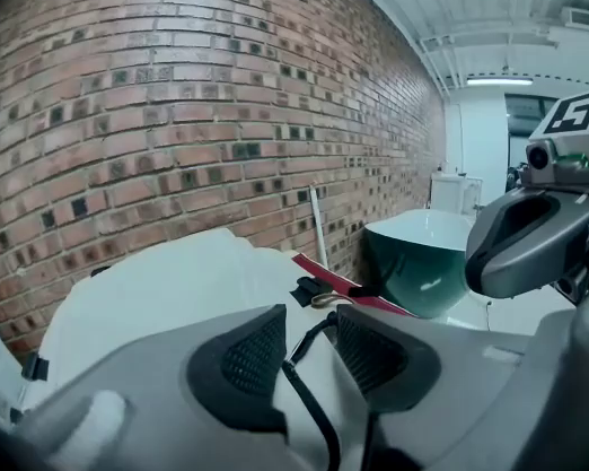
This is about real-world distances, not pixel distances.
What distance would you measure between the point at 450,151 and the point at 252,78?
14.283 feet

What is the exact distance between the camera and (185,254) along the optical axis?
0.178m

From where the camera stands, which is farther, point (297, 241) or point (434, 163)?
point (434, 163)

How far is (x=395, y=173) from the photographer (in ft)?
3.680

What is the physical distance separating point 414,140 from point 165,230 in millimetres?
1970

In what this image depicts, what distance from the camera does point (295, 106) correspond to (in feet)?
1.720

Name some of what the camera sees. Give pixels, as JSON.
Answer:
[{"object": "black cord", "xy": [318, 418]}]

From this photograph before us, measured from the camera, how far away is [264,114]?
1.556 ft

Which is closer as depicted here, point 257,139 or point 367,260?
point 257,139

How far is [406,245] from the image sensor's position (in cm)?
69.5

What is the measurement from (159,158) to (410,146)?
5.766 feet

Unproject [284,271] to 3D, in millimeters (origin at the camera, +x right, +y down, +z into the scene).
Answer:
(-11, 43, 199)

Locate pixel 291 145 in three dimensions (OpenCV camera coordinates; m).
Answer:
(-0.014, -0.325, 0.564)

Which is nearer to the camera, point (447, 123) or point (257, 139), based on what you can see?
point (257, 139)

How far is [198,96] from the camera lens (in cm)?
34.9

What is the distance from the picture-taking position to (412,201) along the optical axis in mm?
1502

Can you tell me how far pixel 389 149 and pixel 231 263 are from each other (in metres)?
1.271

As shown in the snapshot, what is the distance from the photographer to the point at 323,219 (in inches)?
29.78
